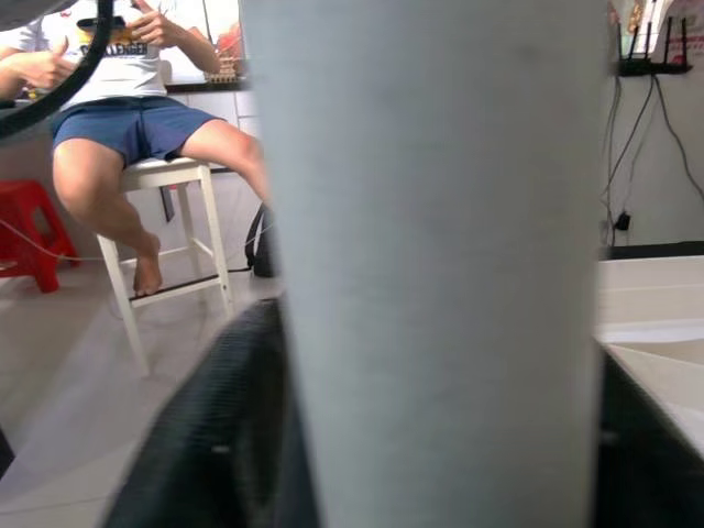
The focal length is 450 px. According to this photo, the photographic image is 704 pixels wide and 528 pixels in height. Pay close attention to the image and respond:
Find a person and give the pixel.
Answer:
(144, 99)

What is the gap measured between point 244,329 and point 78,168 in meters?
1.13

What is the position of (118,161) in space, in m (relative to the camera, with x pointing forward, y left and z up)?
(1.073, 0.567, 0.240)

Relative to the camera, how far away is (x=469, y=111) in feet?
0.15

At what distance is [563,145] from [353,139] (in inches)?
0.93

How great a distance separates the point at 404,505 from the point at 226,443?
25mm

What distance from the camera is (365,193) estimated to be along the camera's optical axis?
50 millimetres

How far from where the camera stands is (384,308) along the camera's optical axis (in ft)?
0.17

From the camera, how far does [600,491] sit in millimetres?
62

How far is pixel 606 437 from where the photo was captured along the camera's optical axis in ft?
0.20

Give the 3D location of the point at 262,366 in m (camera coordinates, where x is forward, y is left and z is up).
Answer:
(0.069, 0.014, -0.017)

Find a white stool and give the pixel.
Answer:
[215,234]

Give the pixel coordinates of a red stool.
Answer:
(28,226)

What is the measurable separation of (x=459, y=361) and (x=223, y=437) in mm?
32

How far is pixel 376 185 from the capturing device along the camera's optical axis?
4.9cm

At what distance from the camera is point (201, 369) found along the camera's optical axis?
6.8 centimetres

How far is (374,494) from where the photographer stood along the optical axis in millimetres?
59
